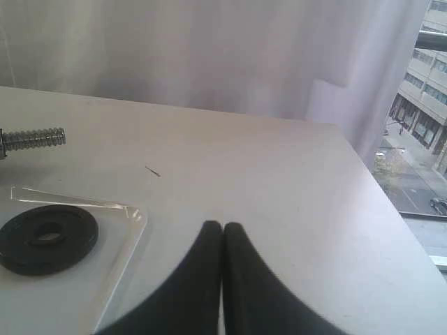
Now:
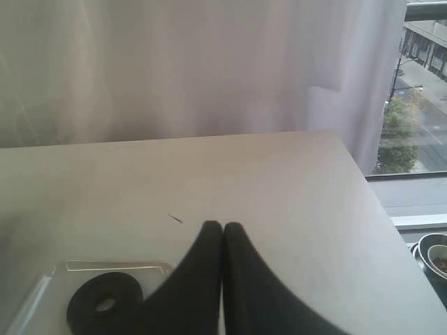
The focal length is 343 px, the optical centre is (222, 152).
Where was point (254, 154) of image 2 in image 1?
[249, 131]
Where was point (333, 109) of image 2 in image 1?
[337, 106]
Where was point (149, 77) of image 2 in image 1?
[150, 32]
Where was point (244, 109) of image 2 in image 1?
[245, 89]
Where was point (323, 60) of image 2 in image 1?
[336, 50]
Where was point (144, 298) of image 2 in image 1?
[99, 238]
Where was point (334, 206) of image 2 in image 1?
[331, 188]
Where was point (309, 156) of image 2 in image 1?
[308, 143]
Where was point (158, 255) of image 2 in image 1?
[124, 200]
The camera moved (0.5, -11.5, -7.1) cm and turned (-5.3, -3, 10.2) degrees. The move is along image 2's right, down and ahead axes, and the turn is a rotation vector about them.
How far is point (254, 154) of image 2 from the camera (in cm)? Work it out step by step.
In image 1: (249, 131)
Lens distortion: small
Corrected for the turn = (249, 131) rotated by (5.3, 3, -10.2) degrees = (260, 93)
Parallax in y = 93 - 154 = -61 px
Pixels from centre = 93 - 152 = -59 px
Depth = (focal length * move down - pixels from centre * move ahead) / parallax = (343 * (-11.5) - (-59) * (-7.1)) / (-61) = (-3944.5 - 418.9) / (-61) = -4363.4 / (-61) = 71.5 cm
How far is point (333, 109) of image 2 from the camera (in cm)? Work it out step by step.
In image 1: (337, 106)
Lens distortion: small
Corrected for the turn = (337, 106) rotated by (5.3, 3, -10.2) degrees = (346, 50)
Parallax in y = 50 - 109 = -59 px
Pixels from centre = 50 - 152 = -102 px
Depth = (focal length * move down - pixels from centre * move ahead) / parallax = (343 * (-11.5) - (-102) * (-7.1)) / (-59) = (-3944.5 - 724.2) / (-59) = -4668.7 / (-59) = 79.1 cm
